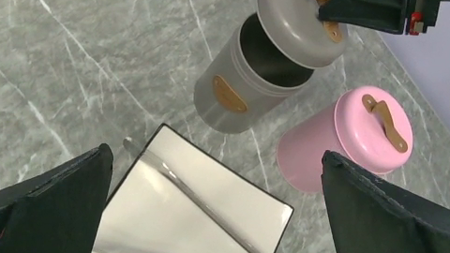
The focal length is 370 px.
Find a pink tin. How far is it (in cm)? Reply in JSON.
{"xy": [366, 126], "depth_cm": 42.1}
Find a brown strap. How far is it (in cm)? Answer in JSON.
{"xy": [376, 107], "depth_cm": 42.2}
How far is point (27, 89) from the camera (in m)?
0.445
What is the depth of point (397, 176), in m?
0.638
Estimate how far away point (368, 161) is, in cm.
41.4
